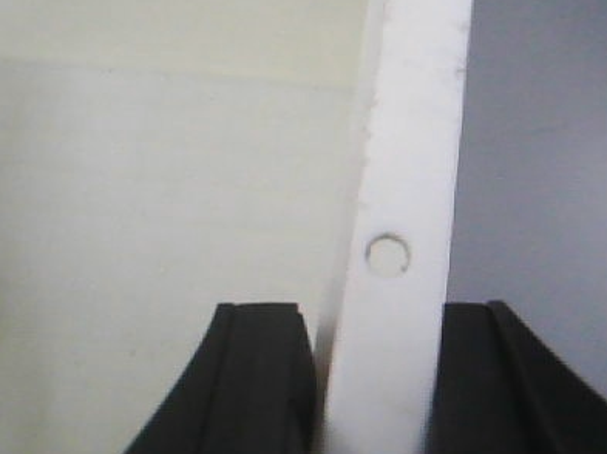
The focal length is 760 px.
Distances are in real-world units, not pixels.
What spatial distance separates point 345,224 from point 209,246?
0.811ft

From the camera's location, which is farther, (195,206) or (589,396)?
(195,206)

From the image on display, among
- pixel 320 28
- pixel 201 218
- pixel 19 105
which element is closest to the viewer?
pixel 320 28

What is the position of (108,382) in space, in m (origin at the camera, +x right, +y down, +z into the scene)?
(-0.080, 0.064, 0.332)

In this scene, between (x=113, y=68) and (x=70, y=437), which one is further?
(x=113, y=68)

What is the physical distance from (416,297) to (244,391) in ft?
0.085

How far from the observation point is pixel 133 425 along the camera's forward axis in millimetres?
324

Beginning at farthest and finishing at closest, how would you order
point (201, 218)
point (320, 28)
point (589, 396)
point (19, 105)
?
point (19, 105) > point (201, 218) > point (320, 28) > point (589, 396)

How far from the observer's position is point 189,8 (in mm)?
309

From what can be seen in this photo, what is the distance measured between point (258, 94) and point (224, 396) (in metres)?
0.321

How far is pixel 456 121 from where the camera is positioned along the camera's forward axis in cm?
11.1

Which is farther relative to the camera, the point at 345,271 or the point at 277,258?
the point at 277,258

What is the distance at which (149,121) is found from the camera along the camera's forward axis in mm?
405

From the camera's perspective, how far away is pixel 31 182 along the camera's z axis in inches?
15.79

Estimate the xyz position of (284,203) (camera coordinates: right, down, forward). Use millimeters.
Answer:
(-9, -11, 364)

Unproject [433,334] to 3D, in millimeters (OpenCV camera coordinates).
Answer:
(17, 14, 102)

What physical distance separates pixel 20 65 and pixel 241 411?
0.400 metres

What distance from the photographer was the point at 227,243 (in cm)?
35.3

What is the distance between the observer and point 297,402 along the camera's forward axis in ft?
0.316

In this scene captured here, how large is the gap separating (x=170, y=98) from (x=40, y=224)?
0.092 m

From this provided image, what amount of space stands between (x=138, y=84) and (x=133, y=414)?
182 mm

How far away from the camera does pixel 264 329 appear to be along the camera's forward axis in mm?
107

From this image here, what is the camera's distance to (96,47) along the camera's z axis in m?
0.383
